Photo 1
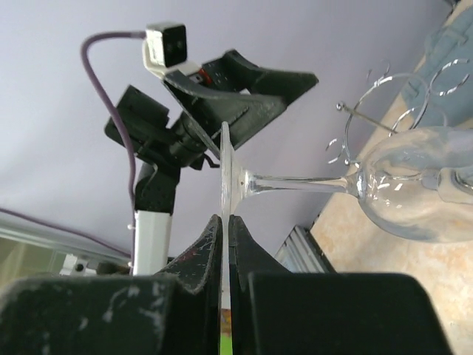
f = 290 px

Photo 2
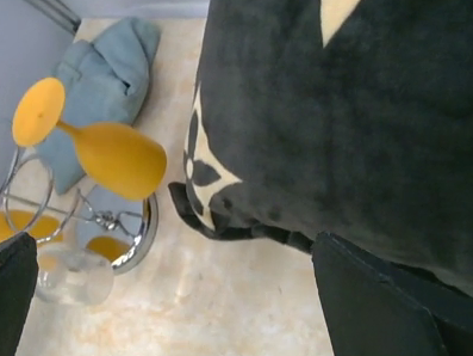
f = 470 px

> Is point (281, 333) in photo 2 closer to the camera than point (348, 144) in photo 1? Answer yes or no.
Yes
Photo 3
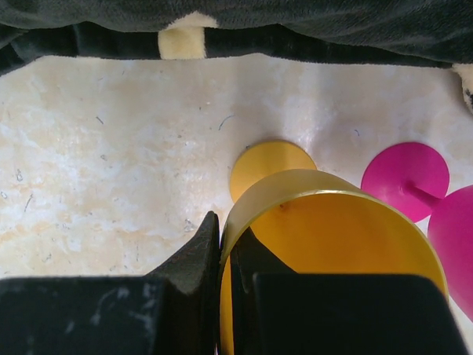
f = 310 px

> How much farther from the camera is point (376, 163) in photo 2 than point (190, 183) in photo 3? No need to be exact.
7 cm
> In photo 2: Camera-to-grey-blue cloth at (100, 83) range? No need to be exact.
72 cm
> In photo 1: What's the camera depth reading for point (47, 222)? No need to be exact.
80 cm
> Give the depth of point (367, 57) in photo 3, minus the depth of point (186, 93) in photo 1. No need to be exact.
-5 cm
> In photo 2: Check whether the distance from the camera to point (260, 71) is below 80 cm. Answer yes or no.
Yes
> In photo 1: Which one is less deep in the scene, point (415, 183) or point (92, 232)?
Point (415, 183)
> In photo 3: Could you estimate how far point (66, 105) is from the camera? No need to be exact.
25 cm
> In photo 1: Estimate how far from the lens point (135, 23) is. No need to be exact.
62 cm
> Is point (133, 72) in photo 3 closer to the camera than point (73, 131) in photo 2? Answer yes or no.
Yes
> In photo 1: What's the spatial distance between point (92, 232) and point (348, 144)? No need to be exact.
78 cm
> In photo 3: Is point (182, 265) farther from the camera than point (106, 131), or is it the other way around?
Point (106, 131)
